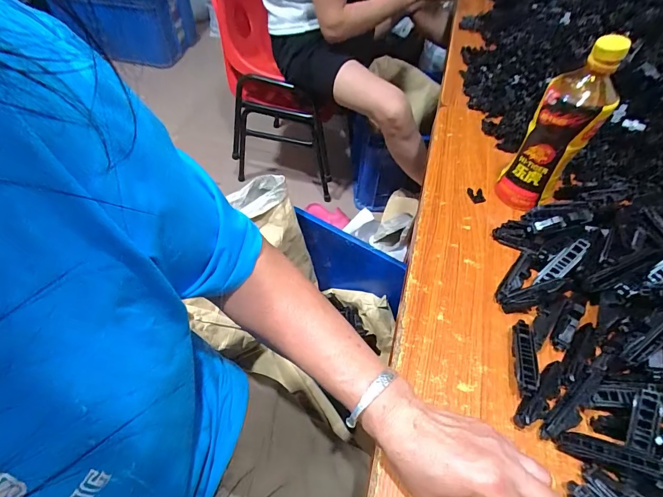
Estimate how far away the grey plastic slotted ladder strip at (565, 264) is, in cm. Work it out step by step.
Endpoints: (534, 284), (583, 238)
Actual size ≈ 7.6 cm
Apparent size = √((583 − 534)² + (284 − 238)²) = 67 px
Focal length ≈ 360 px
Distance from the camera = focal length × actual size / apparent size = 360 × 7.6 / 67 = 40.8 cm
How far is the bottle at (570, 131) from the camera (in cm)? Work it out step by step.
Endpoints: (625, 35), (504, 203)
Actual size ≈ 24.3 cm
Apparent size = √((625 − 504)² + (203 − 35)²) = 207 px
Distance from the camera = focal length × actual size / apparent size = 360 × 24.3 / 207 = 42.3 cm
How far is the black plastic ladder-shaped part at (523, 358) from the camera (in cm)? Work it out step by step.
Endpoints: (520, 320), (529, 395)
Actual size ≈ 7.6 cm
Apparent size = √((529 − 520)² + (395 − 320)²) = 76 px
Distance from the camera = focal length × actual size / apparent size = 360 × 7.6 / 76 = 36.0 cm
